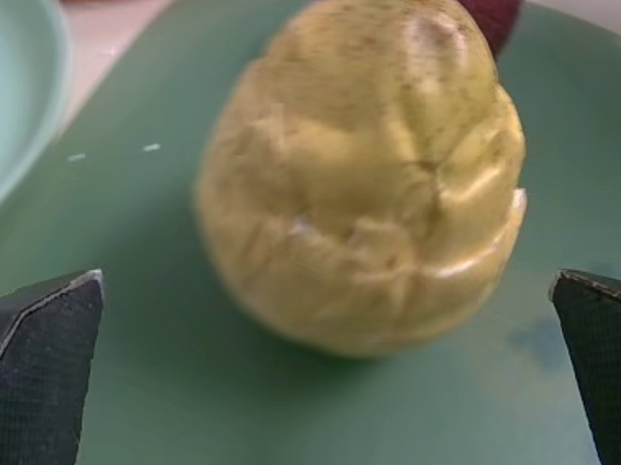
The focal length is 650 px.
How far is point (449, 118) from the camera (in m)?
0.107
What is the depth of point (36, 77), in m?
0.203
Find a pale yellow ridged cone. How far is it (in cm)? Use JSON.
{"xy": [361, 200], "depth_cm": 10.9}
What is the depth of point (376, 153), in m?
0.106
